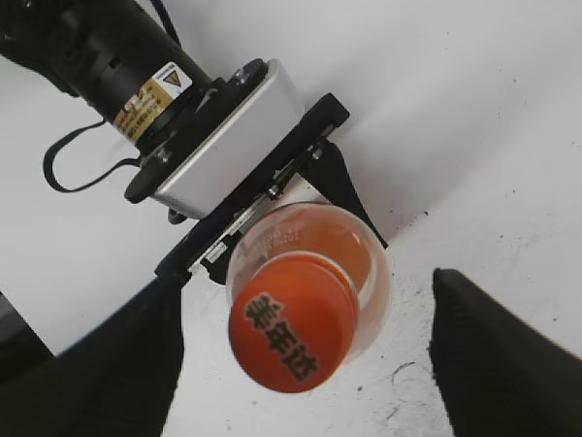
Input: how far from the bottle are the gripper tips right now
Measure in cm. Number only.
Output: 1
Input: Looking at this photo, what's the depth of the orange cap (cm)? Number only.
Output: 11
